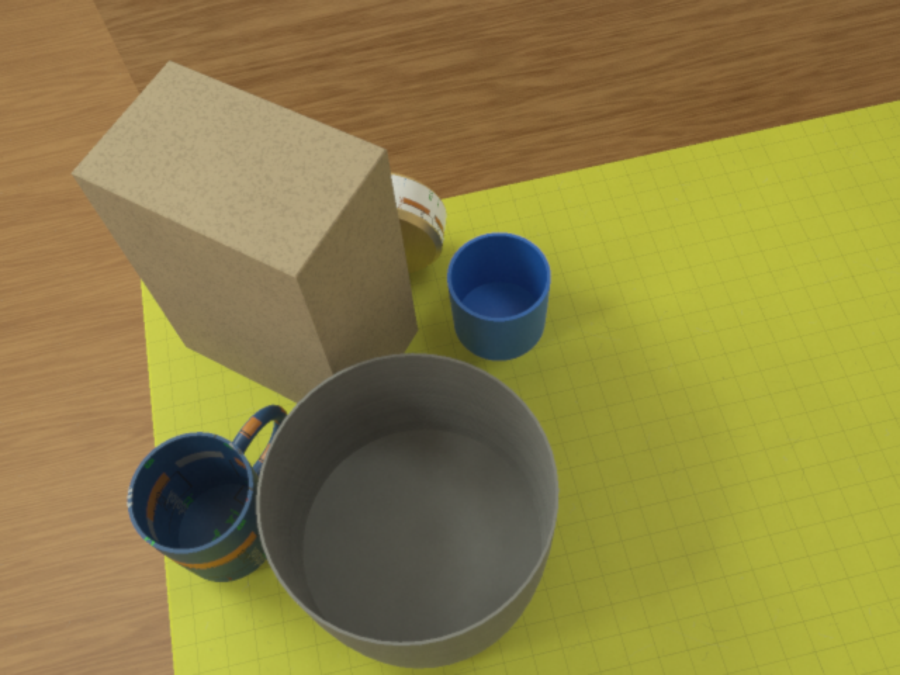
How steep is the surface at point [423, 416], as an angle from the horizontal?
86 degrees
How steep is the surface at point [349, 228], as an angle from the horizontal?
90 degrees
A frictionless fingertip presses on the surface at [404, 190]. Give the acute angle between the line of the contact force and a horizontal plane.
66 degrees
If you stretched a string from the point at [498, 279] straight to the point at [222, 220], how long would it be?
10 in
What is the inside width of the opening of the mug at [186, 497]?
3 in
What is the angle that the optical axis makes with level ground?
62 degrees
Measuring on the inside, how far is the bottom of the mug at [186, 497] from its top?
3 in
